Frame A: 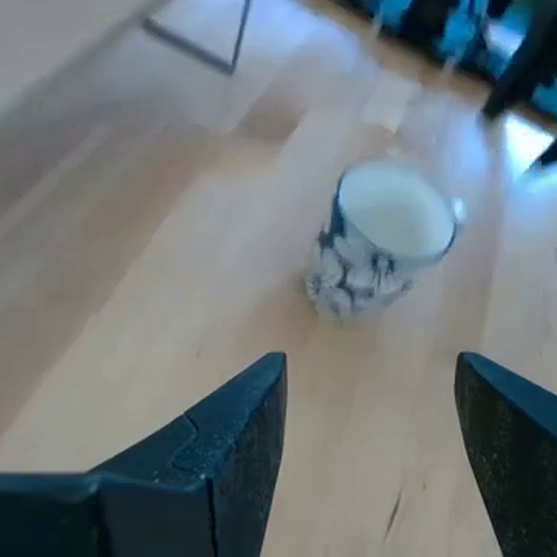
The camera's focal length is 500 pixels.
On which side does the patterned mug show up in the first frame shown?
right

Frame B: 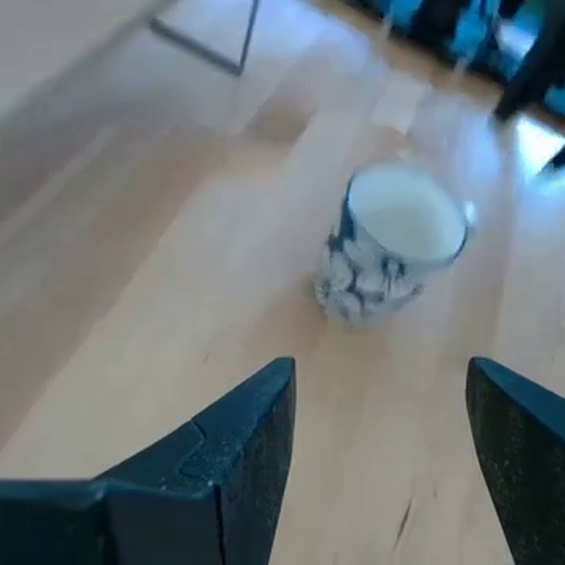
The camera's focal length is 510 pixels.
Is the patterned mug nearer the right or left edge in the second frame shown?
right

